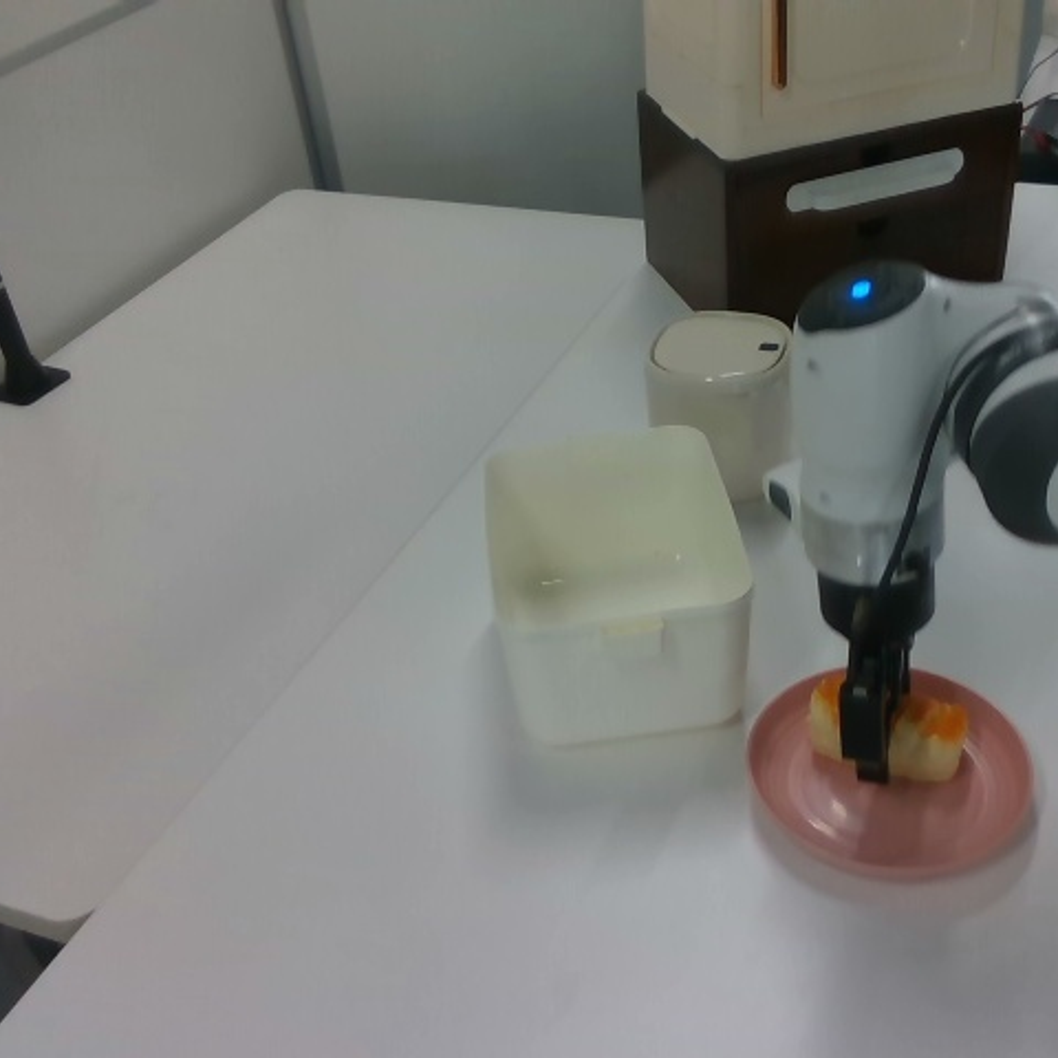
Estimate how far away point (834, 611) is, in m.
0.846
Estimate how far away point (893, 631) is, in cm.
83.8
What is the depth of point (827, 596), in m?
0.846
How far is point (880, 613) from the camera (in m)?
0.829
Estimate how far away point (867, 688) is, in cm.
83.6
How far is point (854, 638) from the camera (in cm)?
84.8
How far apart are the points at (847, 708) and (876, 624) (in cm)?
5.6
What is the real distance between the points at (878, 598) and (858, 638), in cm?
3.7
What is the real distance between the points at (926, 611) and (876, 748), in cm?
9.2
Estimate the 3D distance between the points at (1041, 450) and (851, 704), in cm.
23.1
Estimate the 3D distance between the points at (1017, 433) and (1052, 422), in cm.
1.8
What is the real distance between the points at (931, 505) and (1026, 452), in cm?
11.2
